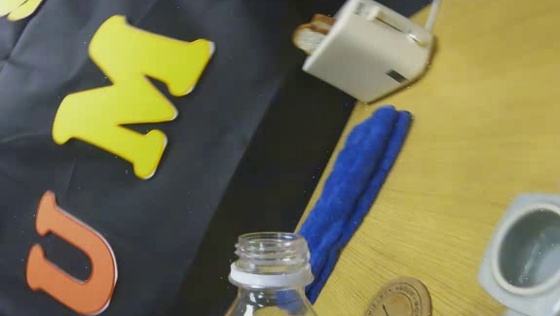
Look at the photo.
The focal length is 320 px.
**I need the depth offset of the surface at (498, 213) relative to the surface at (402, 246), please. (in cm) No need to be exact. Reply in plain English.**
Estimated -8 centimetres.

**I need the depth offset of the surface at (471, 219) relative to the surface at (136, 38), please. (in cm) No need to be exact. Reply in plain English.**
Estimated -38 centimetres.

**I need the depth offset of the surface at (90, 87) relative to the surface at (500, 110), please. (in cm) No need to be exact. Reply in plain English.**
Estimated 34 centimetres.

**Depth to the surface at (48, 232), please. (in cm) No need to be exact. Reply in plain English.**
It's 56 centimetres away.

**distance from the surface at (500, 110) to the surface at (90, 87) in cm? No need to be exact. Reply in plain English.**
My estimate is 70 centimetres.

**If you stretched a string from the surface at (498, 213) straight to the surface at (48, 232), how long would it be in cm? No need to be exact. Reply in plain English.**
About 81 centimetres apart.

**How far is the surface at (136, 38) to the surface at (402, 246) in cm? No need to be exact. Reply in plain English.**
They're about 66 centimetres apart.

